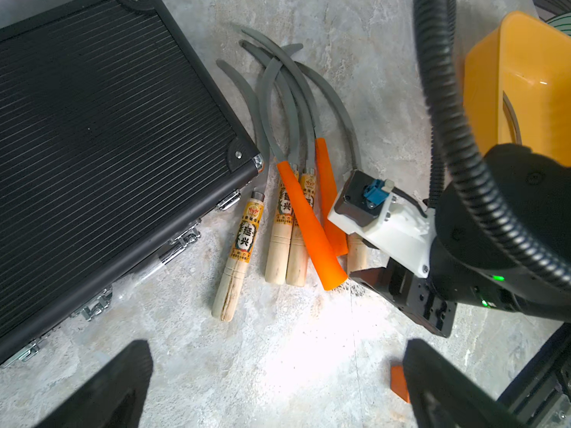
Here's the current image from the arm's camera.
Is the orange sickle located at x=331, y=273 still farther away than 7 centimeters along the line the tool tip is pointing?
yep
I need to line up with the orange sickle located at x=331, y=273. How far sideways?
6 centimeters right
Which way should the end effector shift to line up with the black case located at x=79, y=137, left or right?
left
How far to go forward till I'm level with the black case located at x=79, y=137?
about 15 centimeters
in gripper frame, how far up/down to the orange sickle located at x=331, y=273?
10 centimeters down
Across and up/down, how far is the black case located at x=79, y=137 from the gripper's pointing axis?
16 centimeters left; 4 centimeters up
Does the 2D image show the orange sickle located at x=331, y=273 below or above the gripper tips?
above
